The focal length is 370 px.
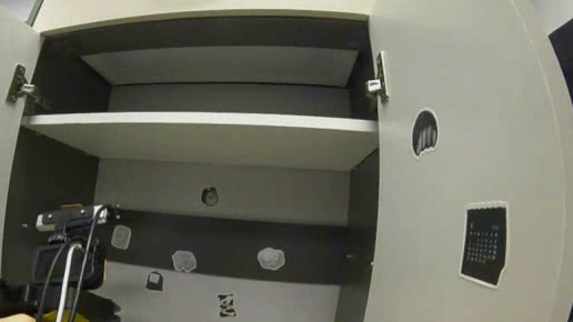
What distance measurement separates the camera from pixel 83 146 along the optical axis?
0.56m

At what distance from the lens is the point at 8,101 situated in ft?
1.21

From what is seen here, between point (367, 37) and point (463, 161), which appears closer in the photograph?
point (463, 161)

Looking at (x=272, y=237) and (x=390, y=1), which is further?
(x=272, y=237)

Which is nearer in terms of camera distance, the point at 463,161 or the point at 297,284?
the point at 463,161

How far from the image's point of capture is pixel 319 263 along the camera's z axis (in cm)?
63.4

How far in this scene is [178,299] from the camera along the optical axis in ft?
2.00

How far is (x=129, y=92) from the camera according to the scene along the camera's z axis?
0.69 metres

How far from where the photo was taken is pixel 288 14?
0.44 m

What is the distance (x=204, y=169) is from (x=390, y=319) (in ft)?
1.59

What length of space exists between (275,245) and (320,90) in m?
0.35

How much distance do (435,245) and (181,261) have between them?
524mm

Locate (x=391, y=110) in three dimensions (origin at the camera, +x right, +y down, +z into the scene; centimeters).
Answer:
(11.1, -6.0, 35.7)

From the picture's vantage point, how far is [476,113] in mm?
184

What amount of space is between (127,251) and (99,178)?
0.609 feet

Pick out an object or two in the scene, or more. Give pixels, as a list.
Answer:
- open cabinet (210, 150)

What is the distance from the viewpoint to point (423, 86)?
0.881 ft

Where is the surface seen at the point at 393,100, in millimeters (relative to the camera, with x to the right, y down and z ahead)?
(113, -70, 350)
